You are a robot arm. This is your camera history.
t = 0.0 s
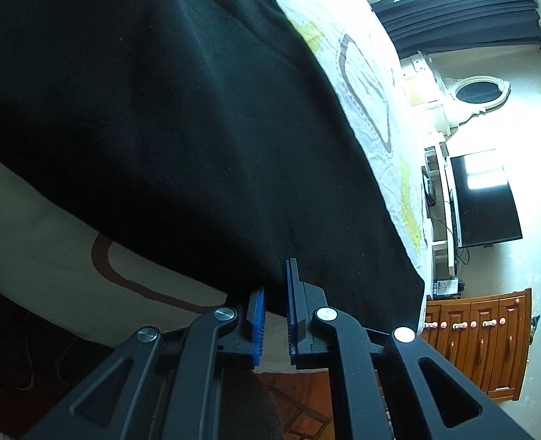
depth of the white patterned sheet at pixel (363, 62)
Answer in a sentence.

The depth is 43.6cm.

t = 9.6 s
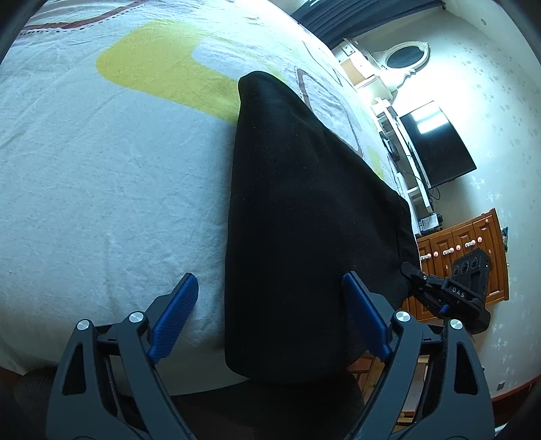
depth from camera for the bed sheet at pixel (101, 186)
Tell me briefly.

9.3cm, roughly.

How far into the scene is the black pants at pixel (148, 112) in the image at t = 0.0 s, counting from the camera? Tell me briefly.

8.0cm.

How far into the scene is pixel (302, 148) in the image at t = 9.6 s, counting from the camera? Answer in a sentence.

Pixel (302, 148) in the image at t = 9.6 s sits about 15.9cm away.

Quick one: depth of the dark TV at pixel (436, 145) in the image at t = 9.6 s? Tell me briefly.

136.0cm.

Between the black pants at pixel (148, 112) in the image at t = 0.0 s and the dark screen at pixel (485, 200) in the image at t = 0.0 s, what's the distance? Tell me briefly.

roughly 210.6cm

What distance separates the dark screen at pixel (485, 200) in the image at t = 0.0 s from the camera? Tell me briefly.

Around 136.8cm.

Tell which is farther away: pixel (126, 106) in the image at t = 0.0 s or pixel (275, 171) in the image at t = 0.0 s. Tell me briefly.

Pixel (275, 171) in the image at t = 0.0 s, by depth.

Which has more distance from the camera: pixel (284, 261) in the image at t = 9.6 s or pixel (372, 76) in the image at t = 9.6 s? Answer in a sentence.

I'd go with pixel (372, 76) in the image at t = 9.6 s.

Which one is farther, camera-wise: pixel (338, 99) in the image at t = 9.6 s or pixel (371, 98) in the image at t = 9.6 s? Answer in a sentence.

Pixel (371, 98) in the image at t = 9.6 s is the more distant one.

